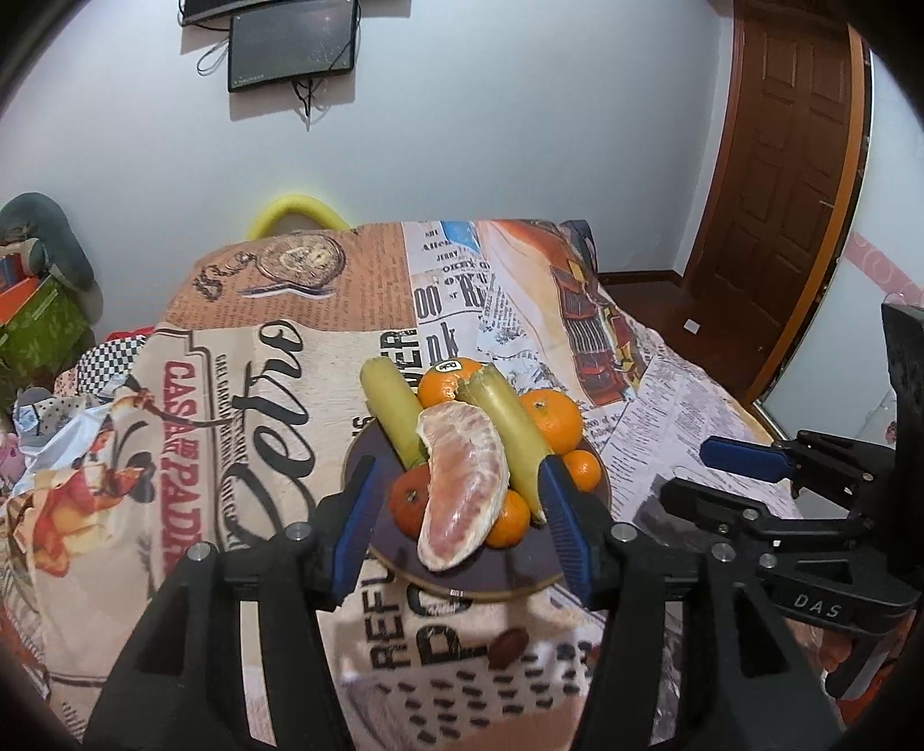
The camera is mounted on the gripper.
<question>in camera coordinates (x right, y down, z forward), what is the position of the peeled pomelo segment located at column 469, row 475? use mm.</question>
<answer>(4, 56, 188)</answer>
